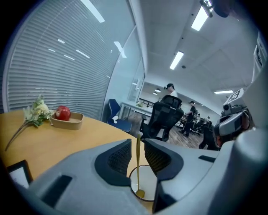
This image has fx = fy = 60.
Q: Depth comparison between the point at (145, 58) and the point at (115, 125): which is farther?
A: The point at (145, 58)
Q: Camera-to-point at (133, 54) range?
A: Around 1.21 meters
Q: Which is nearer to us in this shot, the point at (163, 65) or the point at (130, 48)?
A: The point at (130, 48)
Q: Any idea how far the point at (115, 125) is from the point at (149, 51)?
A: Around 3.29 meters
